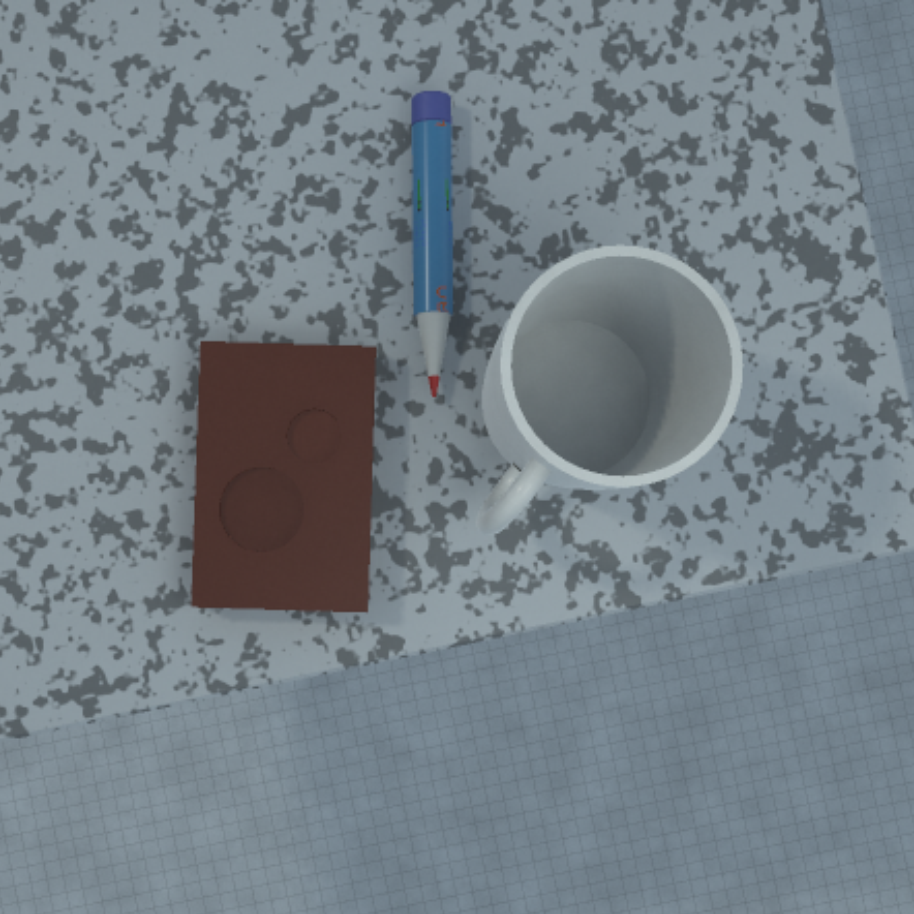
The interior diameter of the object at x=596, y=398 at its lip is 83 mm.
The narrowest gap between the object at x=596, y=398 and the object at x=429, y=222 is 20 mm.
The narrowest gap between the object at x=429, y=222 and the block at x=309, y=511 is 21 mm.
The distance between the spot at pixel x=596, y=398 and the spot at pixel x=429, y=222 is 112 mm.
